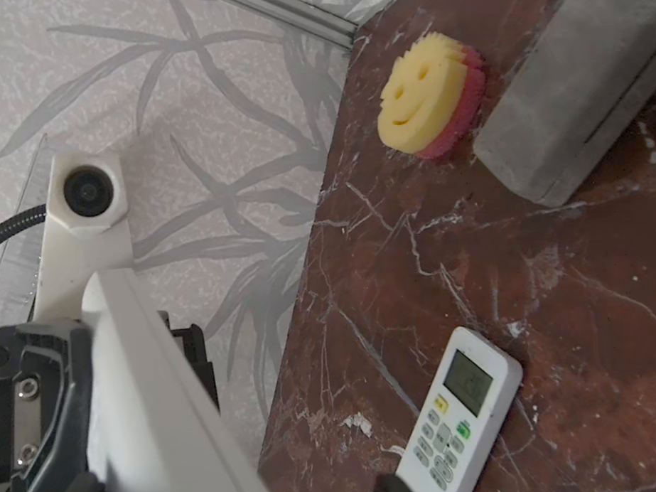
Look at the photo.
How far away does point x=8, y=478 sit from the point where this was shot? (in inches) Roughly is fine. Return JSON. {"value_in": 6}
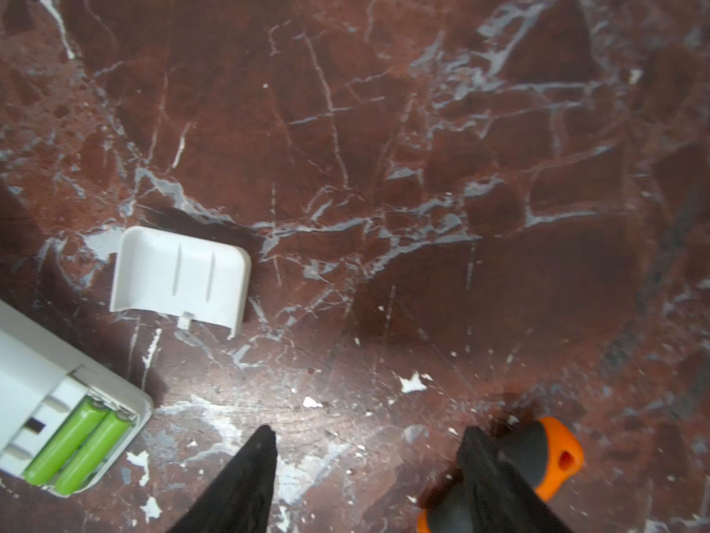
How far away does point x=172, y=409 sit from the point where this was shot? (in inches) Roughly is fine. Return JSON. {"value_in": 6}
